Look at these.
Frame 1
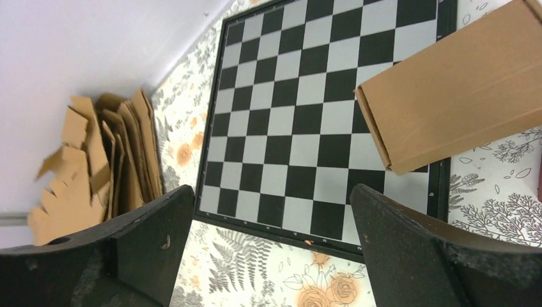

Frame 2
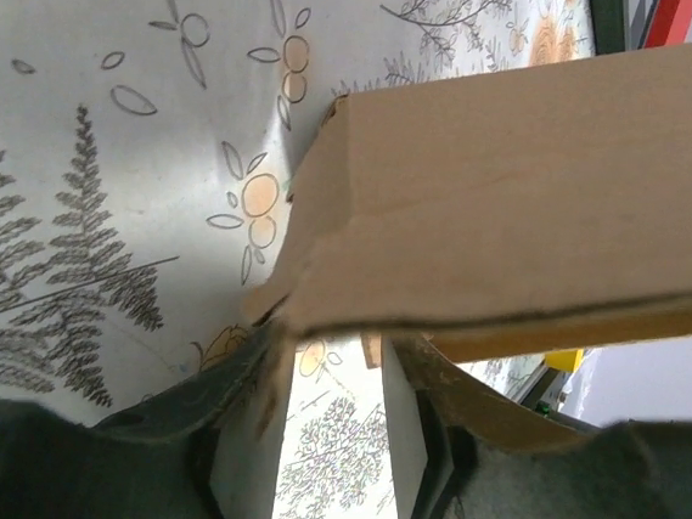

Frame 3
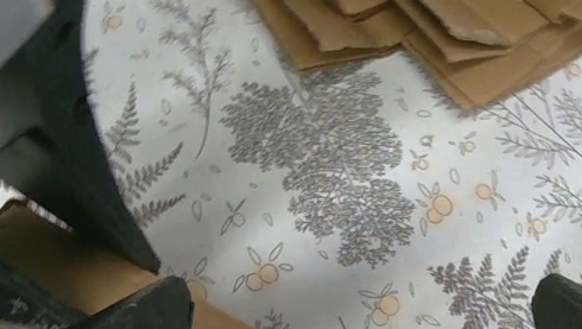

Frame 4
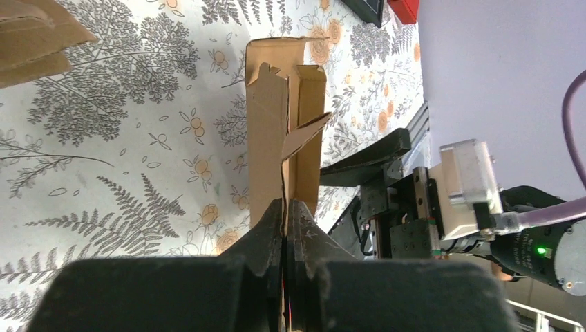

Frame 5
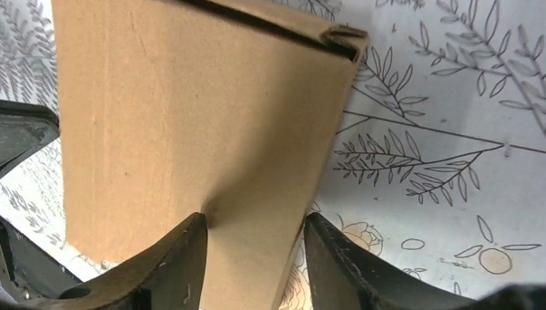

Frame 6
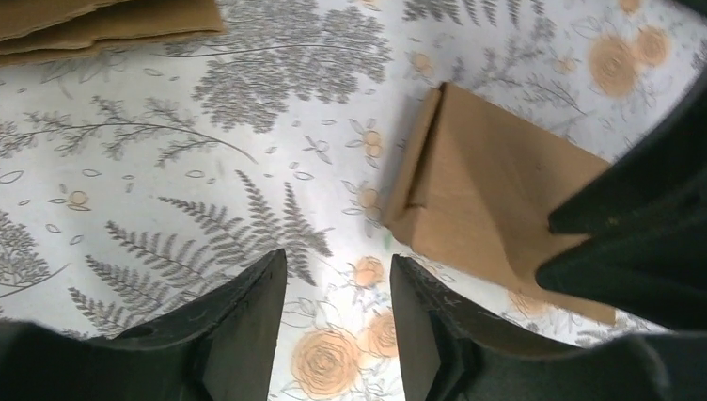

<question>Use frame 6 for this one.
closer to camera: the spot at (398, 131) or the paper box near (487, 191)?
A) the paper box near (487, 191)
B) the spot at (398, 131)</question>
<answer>A</answer>
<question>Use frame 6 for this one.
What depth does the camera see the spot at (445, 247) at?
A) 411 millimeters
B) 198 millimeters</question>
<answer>B</answer>
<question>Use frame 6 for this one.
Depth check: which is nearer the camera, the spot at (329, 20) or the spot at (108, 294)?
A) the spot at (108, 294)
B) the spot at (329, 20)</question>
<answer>A</answer>
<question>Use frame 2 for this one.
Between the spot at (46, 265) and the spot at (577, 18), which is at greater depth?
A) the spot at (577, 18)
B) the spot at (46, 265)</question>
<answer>A</answer>
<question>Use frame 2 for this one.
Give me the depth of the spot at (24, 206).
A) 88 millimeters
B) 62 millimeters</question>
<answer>A</answer>
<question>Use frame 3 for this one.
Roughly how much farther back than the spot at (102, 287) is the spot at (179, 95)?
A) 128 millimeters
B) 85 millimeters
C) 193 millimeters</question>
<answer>A</answer>
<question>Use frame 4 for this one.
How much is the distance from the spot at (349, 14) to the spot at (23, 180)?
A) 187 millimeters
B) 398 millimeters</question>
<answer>B</answer>
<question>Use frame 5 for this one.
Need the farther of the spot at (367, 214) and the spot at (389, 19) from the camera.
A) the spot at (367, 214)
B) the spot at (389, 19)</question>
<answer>A</answer>
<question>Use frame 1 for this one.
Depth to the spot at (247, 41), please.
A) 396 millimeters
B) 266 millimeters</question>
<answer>A</answer>
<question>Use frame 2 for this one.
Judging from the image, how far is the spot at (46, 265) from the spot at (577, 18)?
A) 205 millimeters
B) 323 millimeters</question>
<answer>B</answer>
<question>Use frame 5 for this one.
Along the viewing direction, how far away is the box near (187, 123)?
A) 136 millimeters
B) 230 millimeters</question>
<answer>A</answer>
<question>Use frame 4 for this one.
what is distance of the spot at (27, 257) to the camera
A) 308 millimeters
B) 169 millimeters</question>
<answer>B</answer>
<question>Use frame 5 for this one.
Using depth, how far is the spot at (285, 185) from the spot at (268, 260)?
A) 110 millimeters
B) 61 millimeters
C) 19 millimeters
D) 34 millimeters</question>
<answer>D</answer>
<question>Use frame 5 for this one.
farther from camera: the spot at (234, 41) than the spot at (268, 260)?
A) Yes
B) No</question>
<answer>B</answer>
